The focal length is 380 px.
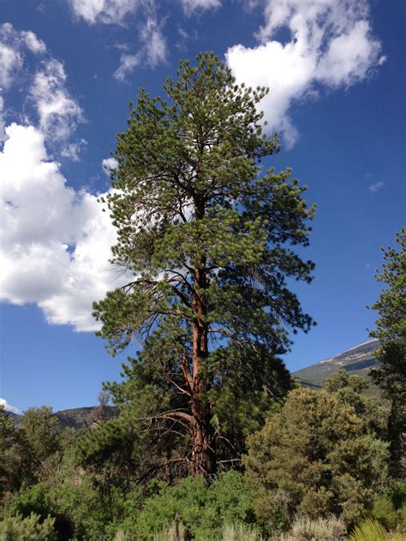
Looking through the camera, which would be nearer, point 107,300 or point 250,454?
point 250,454

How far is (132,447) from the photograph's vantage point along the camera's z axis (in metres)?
12.0

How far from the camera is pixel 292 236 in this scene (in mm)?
13297

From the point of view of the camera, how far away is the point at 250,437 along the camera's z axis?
9.34m

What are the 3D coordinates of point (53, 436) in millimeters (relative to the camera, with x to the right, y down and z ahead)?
(-12513, 13875, 32188)

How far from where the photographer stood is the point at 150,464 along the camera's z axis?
13617 millimetres

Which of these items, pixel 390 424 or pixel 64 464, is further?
pixel 390 424

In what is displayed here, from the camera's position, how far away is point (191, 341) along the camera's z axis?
13445 mm

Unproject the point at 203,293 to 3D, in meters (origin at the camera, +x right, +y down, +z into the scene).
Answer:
(0.01, 0.68, 11.57)

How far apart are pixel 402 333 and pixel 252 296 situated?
12763 mm

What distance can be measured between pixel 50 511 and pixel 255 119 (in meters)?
13.6

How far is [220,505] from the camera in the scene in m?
8.35

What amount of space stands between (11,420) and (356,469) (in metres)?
30.4

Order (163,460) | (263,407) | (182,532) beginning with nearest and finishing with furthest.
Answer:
1. (182,532)
2. (263,407)
3. (163,460)

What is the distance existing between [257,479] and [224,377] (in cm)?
329

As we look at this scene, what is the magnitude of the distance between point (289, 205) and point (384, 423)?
1233 inches

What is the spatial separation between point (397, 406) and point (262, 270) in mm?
20308

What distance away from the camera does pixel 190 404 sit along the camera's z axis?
12922 mm

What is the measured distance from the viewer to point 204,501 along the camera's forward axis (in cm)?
864

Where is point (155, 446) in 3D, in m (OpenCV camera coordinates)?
(-1.63, 6.03, 13.16)

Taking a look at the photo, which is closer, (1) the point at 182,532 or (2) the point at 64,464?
(1) the point at 182,532

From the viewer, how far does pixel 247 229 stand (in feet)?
40.8

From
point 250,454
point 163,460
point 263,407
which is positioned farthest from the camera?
point 163,460
